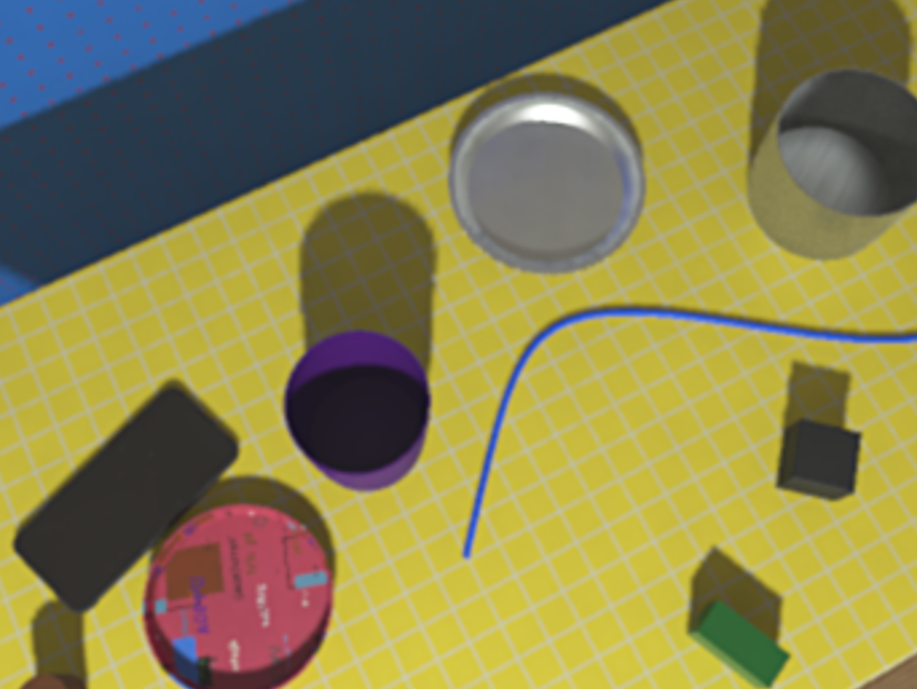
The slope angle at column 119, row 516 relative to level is 0 deg.
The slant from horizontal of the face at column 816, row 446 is 0 deg.
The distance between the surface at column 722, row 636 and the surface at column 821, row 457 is 14.4 cm.
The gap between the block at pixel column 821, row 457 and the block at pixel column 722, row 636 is 9.9 cm.
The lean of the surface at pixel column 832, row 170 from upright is 90 deg.
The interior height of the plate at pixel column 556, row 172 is 1.5 cm.
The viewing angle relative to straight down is 16 deg.
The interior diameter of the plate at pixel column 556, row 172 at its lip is 14.7 cm.
